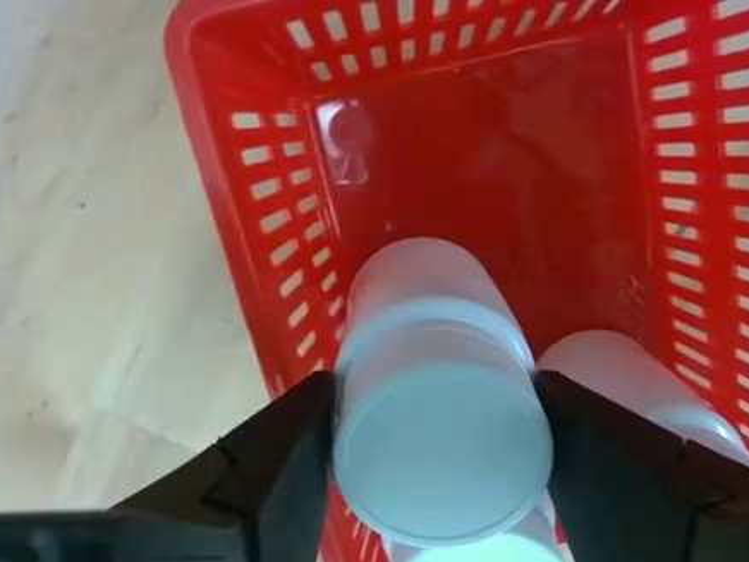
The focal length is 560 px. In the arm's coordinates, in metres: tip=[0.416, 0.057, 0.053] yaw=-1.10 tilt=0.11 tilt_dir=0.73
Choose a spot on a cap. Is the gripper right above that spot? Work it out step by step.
Cap: pixel (361, 387)
Where the gripper would land: (445, 403)
Gap right in the image ≈ -0.016 m
Gap up in the image ≈ 0.009 m
Image right, in the arm's axes = (cos(yaw), sin(yaw)) = (cos(-1.10), sin(-1.10)) = (0.454, -0.891)
Image up, in the arm's axes = (-sin(yaw), cos(yaw)) = (0.891, 0.454)
Move = gap right × image right + gap up × image up = -0.016 × (0.454, -0.891) + 0.009 × (0.891, 0.454) = (0.001, 0.018) m
New position = tip + move = (0.416, 0.057) + (0.001, 0.018) = (0.417, 0.075) m
Length of the move = √(0.001² + 0.018²) = 0.018 m
Lined up (within 0.02 m)? 0.018 < 0.02, so yes
